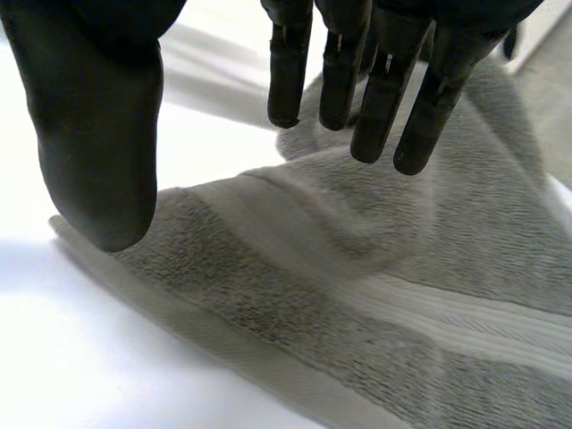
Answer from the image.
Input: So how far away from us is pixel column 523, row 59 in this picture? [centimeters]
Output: Approximately 78.9 cm.
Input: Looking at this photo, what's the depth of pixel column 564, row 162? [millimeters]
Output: Approximately 694 mm.
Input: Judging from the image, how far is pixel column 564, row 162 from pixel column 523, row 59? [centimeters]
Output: Roughly 26.4 cm in a straight line.
